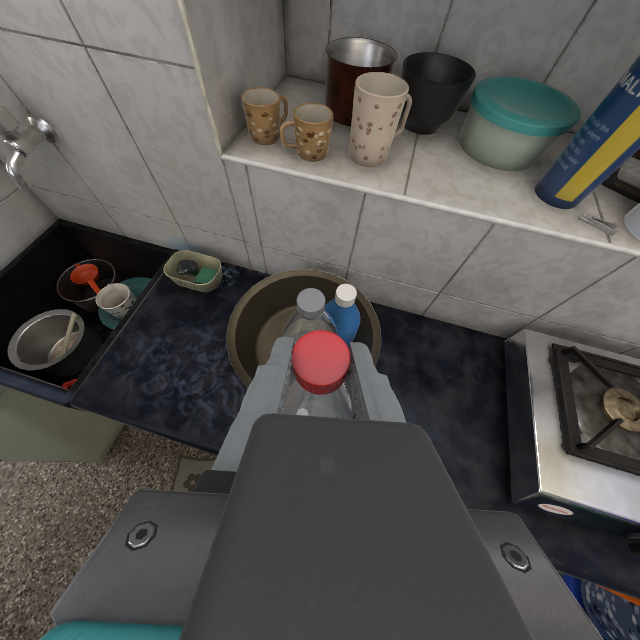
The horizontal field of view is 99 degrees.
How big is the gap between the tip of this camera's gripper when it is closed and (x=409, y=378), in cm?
46.3

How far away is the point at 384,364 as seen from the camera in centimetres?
58.8

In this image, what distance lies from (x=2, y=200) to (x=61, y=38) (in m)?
0.490

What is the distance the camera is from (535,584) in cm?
4.5

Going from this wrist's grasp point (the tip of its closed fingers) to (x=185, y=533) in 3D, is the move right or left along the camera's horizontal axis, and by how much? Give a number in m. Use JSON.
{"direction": "left", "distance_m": 0.025}

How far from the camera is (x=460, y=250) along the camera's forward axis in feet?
1.515

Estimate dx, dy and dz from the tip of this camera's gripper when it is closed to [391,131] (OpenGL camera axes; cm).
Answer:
(10.5, 29.8, -23.0)

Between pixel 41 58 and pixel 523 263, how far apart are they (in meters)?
0.793

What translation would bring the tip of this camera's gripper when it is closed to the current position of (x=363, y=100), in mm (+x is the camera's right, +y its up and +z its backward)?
(58, 317, -197)

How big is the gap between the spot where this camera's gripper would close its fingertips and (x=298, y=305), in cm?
14.4

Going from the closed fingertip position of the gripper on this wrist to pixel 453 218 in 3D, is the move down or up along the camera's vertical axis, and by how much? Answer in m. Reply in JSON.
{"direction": "up", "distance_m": 0.177}

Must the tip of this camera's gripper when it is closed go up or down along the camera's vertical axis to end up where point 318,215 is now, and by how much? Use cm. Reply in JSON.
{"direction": "up", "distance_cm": 20.8}

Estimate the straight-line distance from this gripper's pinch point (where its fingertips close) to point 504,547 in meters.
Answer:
0.124

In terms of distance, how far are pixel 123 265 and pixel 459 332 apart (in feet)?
3.261

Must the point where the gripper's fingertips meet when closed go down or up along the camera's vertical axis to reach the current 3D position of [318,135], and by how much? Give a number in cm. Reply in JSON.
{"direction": "up", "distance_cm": 29.6}

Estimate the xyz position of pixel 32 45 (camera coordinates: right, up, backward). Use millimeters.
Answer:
(-400, 382, -374)

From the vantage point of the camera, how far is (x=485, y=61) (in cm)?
48.0

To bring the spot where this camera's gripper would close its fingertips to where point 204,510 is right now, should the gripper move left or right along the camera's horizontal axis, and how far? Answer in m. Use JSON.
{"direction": "left", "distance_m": 0.023}

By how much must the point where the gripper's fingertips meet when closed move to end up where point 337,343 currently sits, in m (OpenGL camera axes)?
(0.009, 0.007, 0.016)

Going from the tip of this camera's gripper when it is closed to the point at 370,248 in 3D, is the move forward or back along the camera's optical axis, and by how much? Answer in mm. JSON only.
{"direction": "forward", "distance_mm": 349}
